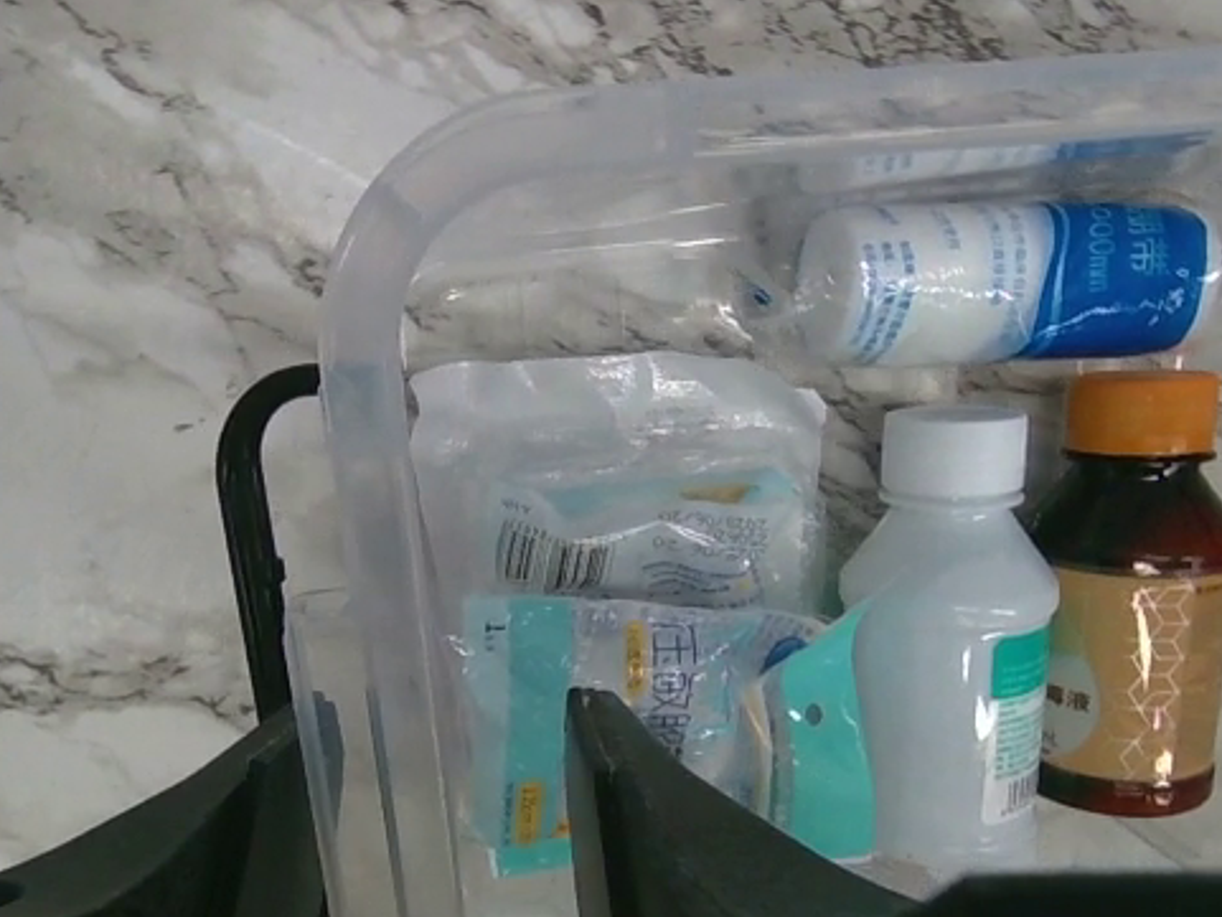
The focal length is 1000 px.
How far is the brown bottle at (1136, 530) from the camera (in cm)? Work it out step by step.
Physical size ≈ 9.8 cm
Edge pixels: (1136, 372), (1136, 814)
Size in pixels = 814 - 372 = 442 px
Distance = focal length × physical size / size in pixels = 1000 × 9.8 / 442 = 22.2 cm
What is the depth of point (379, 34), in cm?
20.2
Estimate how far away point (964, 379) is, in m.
0.238
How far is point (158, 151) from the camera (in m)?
0.202
